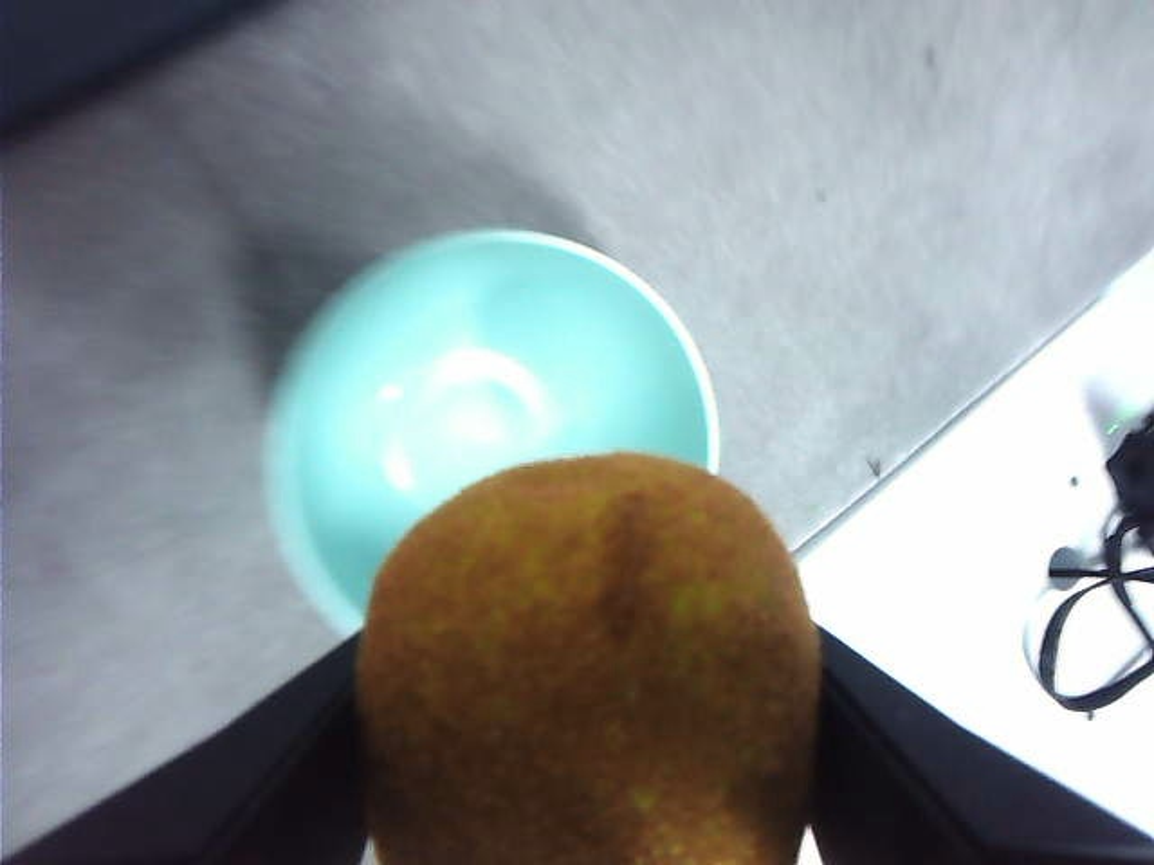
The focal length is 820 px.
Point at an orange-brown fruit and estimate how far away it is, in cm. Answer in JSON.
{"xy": [586, 667], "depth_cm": 8.0}
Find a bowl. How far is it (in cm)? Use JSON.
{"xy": [482, 352], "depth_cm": 27.4}
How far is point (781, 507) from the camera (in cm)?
31.8
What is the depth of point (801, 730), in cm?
8.7
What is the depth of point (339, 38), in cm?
25.9
